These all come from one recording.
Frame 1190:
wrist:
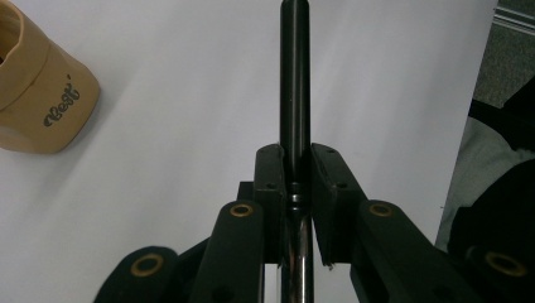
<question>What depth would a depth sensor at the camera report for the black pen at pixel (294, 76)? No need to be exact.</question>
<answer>3 inches</answer>
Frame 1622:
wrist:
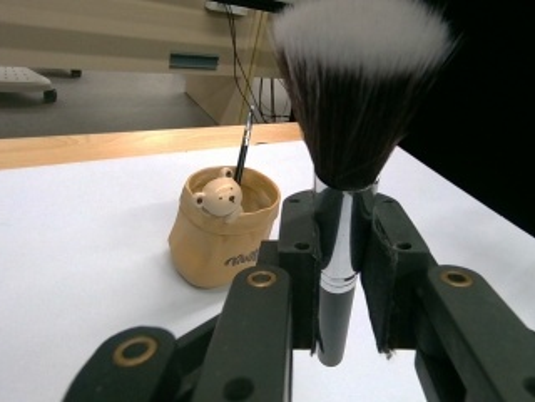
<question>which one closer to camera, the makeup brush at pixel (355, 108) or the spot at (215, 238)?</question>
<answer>the makeup brush at pixel (355, 108)</answer>
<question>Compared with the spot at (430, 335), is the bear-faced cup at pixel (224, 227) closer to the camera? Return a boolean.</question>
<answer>false</answer>
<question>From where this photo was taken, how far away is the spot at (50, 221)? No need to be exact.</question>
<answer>13 inches</answer>
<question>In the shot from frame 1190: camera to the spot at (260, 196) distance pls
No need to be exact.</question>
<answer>3 inches</answer>
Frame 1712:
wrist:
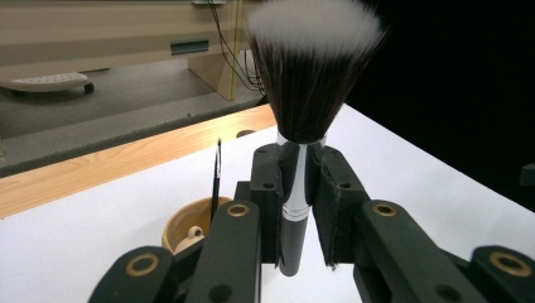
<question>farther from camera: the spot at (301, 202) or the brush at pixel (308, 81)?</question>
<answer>the spot at (301, 202)</answer>
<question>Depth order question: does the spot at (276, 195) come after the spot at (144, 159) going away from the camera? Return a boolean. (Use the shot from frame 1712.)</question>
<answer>false</answer>
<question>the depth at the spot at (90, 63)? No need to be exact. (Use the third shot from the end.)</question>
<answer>10 inches</answer>
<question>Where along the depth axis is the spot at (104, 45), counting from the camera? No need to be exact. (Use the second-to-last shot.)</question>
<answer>53 inches</answer>
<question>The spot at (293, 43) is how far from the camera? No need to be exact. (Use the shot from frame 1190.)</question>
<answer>3 inches</answer>
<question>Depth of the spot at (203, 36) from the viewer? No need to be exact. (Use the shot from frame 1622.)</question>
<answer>59 inches</answer>
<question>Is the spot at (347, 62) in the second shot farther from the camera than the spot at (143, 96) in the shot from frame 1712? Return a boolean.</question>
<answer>false</answer>
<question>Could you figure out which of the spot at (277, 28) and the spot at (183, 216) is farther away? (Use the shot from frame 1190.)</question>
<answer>the spot at (277, 28)</answer>
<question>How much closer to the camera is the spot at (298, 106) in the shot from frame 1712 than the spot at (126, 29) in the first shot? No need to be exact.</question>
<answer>7 inches</answer>
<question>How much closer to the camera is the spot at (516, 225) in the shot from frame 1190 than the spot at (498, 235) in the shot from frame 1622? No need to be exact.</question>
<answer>8 inches</answer>
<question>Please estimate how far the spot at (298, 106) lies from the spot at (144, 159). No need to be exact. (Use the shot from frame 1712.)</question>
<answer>16 inches</answer>
